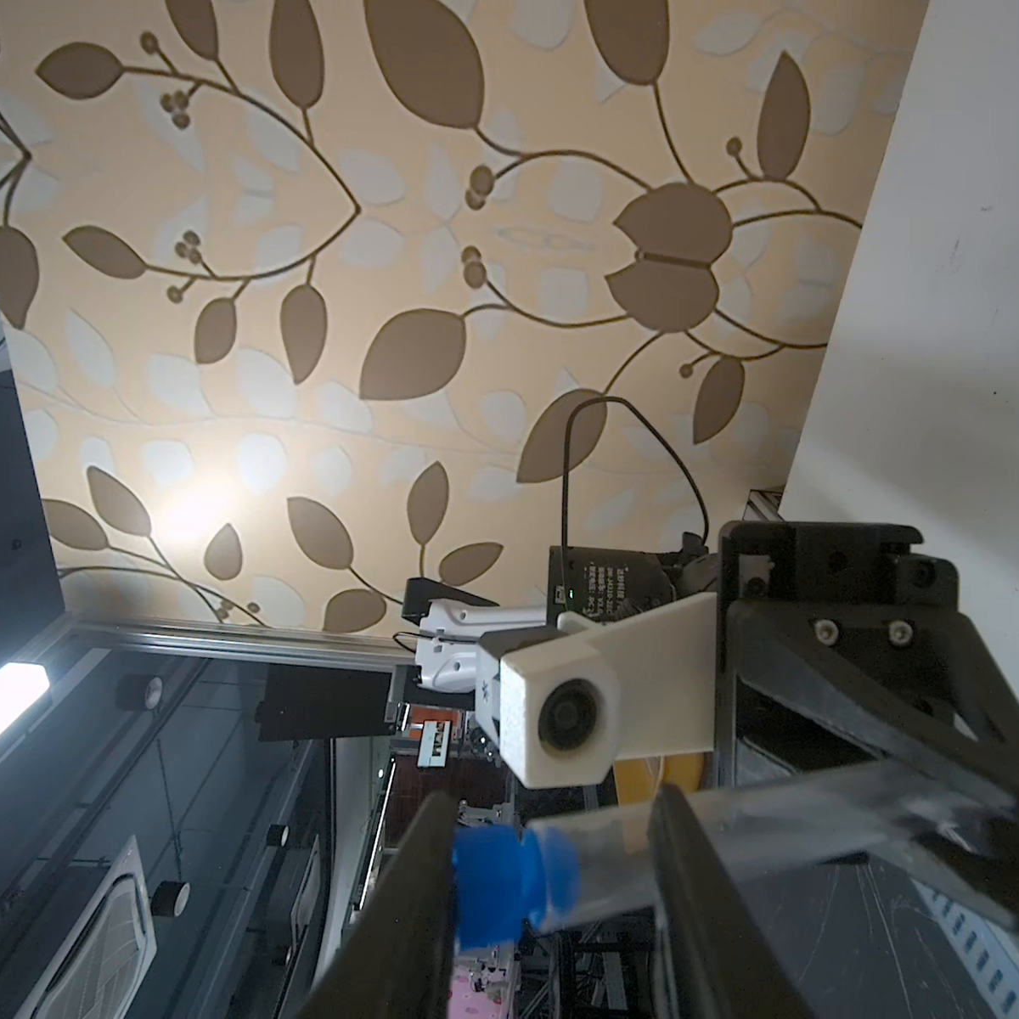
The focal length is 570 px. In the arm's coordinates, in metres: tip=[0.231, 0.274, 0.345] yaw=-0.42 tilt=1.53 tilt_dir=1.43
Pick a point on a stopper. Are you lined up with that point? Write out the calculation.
Stopper: pixel (498, 884)
Spot straight below the gripper: (543, 824)
Error right in the picture ≈ 0.003 m
Error up in the picture ≈ -0.010 m
Picture right, in the arm's axes = (cos(yaw), sin(yaw)) = (cos(-0.42), sin(-0.42)) = (0.913, -0.408)
Picture up, in the arm's axes = (-sin(yaw), cos(yaw)) = (0.408, 0.913)
Move = error right · picture right + error up · picture up = 0.003 · (0.913, -0.408) + (-0.010) · (0.408, 0.913) = (-0.001, -0.010) m
Target = tip + move = (0.231, 0.274) + (-0.001, -0.010) = (0.230, 0.264) m
Length of the move = √((-0.001)² + (-0.010)²) = 0.010 m
Lined up (within 0.02 m)? 0.010 < 0.02, so yes
